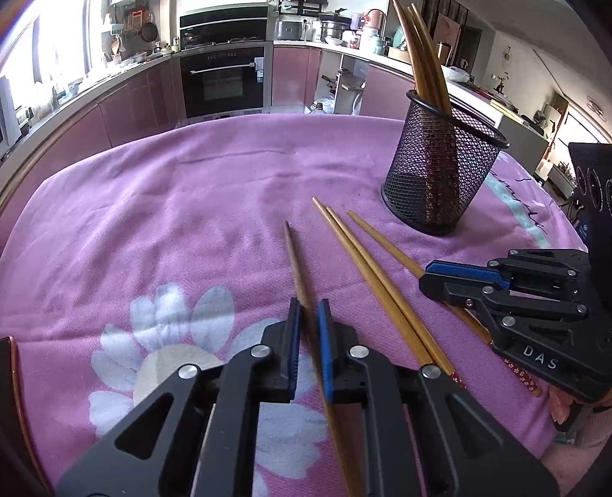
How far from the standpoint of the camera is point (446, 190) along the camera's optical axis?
0.483ft

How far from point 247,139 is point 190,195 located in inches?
3.77

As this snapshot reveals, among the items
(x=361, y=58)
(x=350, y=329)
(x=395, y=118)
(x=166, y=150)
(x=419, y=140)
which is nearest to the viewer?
(x=350, y=329)

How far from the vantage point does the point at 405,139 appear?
0.15 m

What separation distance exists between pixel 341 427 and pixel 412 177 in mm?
168

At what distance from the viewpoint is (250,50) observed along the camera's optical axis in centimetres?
143.4

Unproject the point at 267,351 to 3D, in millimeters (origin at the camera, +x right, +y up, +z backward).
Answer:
(-14, -37, -77)

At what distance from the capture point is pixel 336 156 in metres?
0.23

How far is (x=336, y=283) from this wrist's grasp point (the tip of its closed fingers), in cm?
2.3

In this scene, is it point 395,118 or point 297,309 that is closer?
point 297,309

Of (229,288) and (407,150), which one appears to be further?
(407,150)

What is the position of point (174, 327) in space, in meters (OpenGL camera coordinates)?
(-0.073, -0.044, -0.109)

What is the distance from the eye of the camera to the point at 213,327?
0.11 meters

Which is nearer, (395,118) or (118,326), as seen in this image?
(118,326)

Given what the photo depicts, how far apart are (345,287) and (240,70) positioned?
220.0cm

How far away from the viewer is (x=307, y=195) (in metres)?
0.19

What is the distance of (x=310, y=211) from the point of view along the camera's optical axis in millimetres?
176

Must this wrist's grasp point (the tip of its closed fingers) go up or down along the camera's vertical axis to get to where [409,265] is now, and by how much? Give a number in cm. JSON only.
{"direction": "up", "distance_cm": 2.2}

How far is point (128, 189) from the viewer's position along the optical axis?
172 mm

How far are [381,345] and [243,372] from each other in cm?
8.0

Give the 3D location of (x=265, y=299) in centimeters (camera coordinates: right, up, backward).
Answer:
(-2.4, -2.9, -12.8)

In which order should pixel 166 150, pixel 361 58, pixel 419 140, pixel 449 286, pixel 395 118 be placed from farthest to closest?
pixel 361 58 > pixel 395 118 > pixel 166 150 > pixel 419 140 > pixel 449 286

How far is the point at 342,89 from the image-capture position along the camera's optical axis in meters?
1.36

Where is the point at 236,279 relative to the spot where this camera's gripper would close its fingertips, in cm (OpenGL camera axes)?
(-4.2, 1.6, -0.3)

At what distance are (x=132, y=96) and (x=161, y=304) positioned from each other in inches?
50.63

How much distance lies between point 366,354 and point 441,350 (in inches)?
2.94

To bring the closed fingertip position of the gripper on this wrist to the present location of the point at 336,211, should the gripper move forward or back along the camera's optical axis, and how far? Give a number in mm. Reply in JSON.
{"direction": "forward", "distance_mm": 48}
